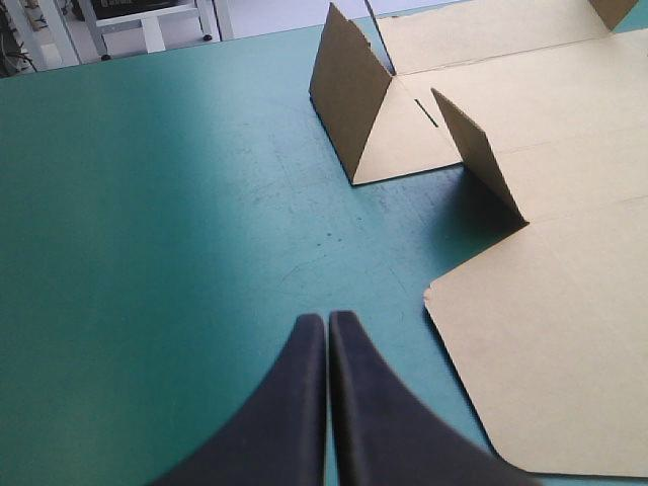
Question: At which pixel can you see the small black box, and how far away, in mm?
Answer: I don't see a small black box.

Question: At which pixel can you see the box, and how far away, in mm?
Answer: [547, 284], 348mm

